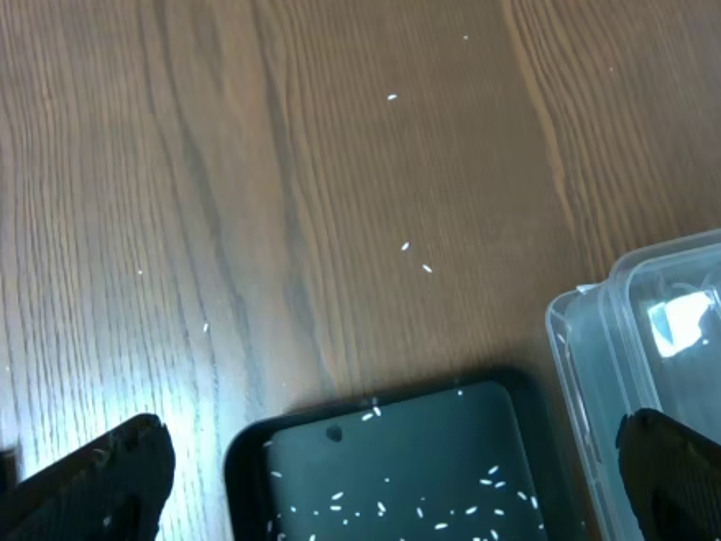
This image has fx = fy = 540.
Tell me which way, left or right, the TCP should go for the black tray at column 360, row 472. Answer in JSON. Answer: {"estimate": "left"}
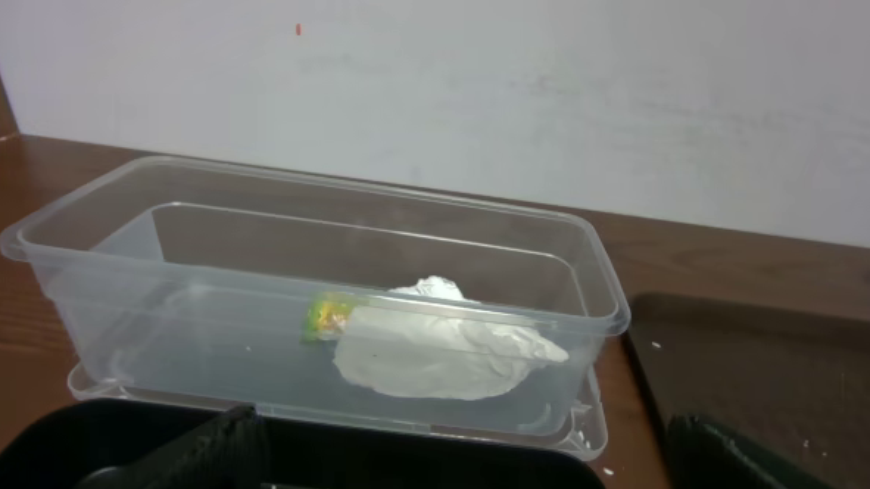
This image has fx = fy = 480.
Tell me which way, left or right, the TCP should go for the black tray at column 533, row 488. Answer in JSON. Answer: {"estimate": "right"}
